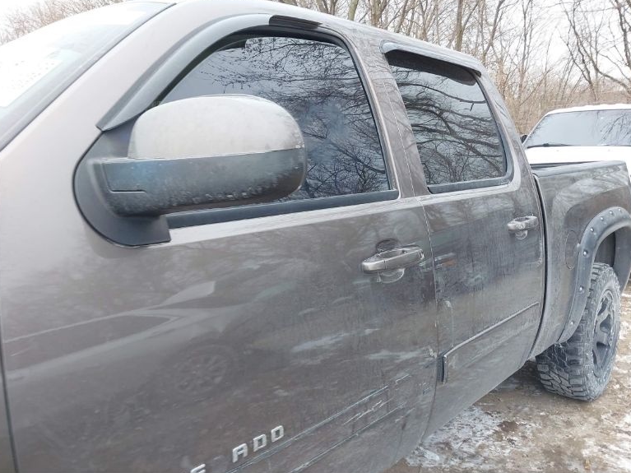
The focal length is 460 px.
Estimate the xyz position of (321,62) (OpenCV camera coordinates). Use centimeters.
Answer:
(2, -58, 154)

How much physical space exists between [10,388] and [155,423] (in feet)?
0.93

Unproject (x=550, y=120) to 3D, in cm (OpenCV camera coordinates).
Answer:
(353, -174, 692)

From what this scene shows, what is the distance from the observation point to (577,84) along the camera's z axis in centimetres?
2236

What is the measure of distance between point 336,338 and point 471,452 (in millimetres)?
1764

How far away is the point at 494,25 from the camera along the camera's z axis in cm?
1621

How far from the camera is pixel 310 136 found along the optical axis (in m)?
1.43

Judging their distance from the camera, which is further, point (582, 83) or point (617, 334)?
point (582, 83)

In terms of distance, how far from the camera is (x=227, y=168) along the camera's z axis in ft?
3.02

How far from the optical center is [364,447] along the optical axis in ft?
4.81

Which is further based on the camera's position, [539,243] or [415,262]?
[539,243]

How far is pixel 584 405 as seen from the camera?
3045mm

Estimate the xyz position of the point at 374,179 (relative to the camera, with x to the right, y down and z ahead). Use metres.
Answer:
(0.20, -0.19, 1.57)

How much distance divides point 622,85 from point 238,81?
887 inches

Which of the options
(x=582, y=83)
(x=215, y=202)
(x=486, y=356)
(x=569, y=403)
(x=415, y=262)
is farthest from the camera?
(x=582, y=83)

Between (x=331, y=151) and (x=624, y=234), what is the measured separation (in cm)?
278

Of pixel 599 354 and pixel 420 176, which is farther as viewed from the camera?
pixel 599 354

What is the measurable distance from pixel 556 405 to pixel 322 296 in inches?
101

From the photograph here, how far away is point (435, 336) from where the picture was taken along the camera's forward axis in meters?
1.65

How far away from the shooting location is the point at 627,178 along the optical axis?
3181 millimetres

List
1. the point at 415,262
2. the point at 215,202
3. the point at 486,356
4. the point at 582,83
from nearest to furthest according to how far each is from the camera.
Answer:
the point at 215,202 < the point at 415,262 < the point at 486,356 < the point at 582,83

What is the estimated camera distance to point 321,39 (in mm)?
1560

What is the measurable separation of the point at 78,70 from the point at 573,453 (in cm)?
292
